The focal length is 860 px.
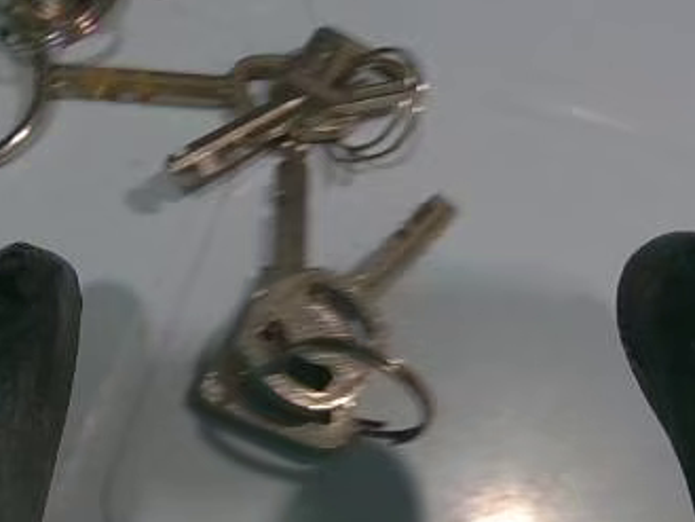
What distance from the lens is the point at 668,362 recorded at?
0.317 ft

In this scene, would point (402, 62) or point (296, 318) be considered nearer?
point (296, 318)

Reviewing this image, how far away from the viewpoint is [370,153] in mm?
153

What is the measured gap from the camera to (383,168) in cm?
15.3

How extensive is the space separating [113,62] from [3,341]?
3.22 inches

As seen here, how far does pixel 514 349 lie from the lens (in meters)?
0.142

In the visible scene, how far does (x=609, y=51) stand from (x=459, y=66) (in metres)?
0.046

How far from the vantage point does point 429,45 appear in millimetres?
179

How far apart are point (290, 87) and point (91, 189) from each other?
0.141 ft

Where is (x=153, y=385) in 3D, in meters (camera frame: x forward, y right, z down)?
(0.117, -0.027, 0.017)

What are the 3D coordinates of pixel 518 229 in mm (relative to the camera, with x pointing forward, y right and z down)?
(158, 31, -6)

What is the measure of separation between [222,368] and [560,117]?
0.320ft

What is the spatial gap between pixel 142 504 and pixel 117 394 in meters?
0.015

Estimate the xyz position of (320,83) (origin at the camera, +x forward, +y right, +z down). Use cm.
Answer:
(15.7, -0.5, -3.3)

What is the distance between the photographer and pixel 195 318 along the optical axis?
0.125m

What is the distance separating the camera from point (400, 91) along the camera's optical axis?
0.163 metres

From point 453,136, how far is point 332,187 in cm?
3.1

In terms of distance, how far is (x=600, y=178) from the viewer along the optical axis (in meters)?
0.175

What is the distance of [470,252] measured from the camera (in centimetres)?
15.0

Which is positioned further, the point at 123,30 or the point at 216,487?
the point at 123,30

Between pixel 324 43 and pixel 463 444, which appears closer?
pixel 463 444

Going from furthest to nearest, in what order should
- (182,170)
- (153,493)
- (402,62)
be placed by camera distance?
(402,62)
(182,170)
(153,493)

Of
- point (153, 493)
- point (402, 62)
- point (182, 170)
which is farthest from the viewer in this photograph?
point (402, 62)
